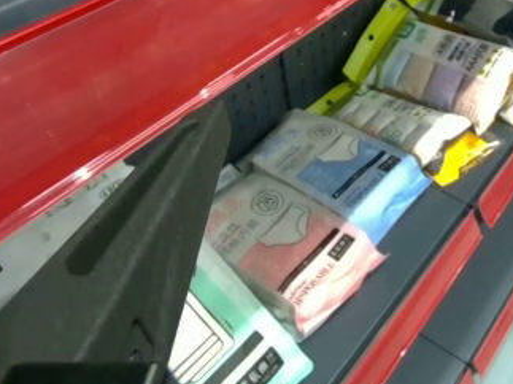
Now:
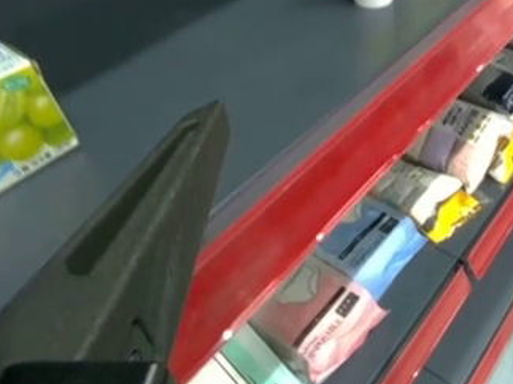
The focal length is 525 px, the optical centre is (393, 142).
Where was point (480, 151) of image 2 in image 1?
[490, 88]
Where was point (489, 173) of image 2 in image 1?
[501, 115]
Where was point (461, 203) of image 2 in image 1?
[469, 146]
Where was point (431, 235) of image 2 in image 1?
[436, 178]
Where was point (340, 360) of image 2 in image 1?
[333, 306]
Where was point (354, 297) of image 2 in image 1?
[349, 239]
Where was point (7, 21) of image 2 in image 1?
out of view
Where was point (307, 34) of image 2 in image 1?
out of view
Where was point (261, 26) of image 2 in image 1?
out of view
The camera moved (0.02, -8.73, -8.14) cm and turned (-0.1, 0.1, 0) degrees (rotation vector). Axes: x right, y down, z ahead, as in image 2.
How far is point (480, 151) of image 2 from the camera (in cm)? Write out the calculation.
Match in image 1: (490, 88)
Lens distortion: small
Corrected for the turn = (490, 88) rotated by (0.1, -0.1, 0) degrees = (489, 87)
Parallax in y = 87 - 151 = -64 px
Pixels from centre = 87 - 142 = -55 px
Depth = (focal length * move down - pixels from centre * move ahead) / parallax = (525 * (-8.73) - (-55) * (-8.14)) / (-64) = (-4583.25 - 447.7) / (-64) = -5030.95 / (-64) = 78.6 cm
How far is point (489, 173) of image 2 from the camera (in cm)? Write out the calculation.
Match in image 1: (501, 115)
Lens distortion: small
Corrected for the turn = (501, 115) rotated by (0.1, -0.1, 0) degrees = (500, 114)
Parallax in y = 114 - 173 = -59 px
Pixels from centre = 114 - 142 = -28 px
Depth = (focal length * move down - pixels from centre * move ahead) / parallax = (525 * (-8.73) - (-28) * (-8.14)) / (-59) = (-4583.25 - 227.92) / (-59) = -4811.17 / (-59) = 81.5 cm
